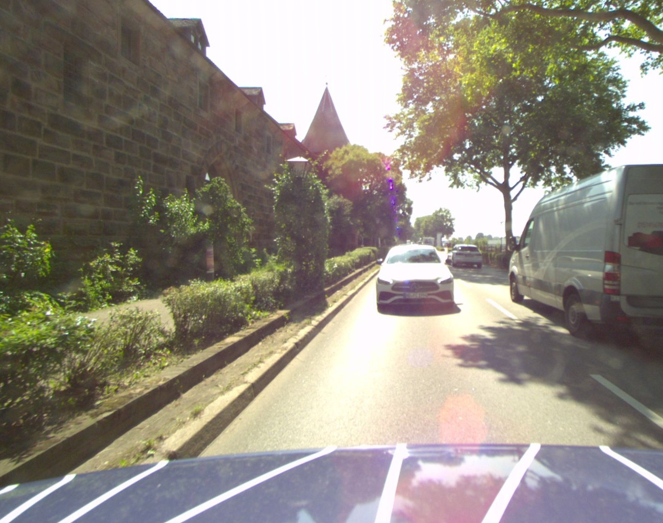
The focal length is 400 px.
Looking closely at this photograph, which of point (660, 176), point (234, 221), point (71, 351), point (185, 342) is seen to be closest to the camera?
point (71, 351)

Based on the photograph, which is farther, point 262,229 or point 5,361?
point 262,229

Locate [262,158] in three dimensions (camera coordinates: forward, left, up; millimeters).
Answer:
(24142, 3788, 6105)

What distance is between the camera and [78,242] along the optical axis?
38.1ft

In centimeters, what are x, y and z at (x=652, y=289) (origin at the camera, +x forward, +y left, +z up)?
(383, -355, -32)

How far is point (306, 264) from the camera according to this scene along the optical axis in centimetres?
978

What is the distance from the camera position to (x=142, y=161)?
13852 millimetres

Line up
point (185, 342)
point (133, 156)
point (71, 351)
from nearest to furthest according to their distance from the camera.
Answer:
point (71, 351) < point (185, 342) < point (133, 156)

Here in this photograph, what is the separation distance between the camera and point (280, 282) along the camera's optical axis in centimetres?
806

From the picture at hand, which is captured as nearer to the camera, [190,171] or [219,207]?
[219,207]

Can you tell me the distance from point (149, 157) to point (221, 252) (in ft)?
12.5

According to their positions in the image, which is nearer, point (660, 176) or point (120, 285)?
point (660, 176)

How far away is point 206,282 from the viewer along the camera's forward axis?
13.3 metres

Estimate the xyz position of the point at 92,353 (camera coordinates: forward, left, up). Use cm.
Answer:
(337, 173, -68)

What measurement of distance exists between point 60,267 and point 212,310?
6488 millimetres

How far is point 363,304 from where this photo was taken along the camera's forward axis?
417 inches

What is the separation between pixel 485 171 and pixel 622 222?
34.5 meters

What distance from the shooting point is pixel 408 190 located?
37.2 meters

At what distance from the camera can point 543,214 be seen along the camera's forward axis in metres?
7.42

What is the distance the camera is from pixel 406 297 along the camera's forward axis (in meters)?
9.16

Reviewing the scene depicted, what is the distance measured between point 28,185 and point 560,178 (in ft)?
120

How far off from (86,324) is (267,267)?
39.6 feet

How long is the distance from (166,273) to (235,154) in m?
9.74
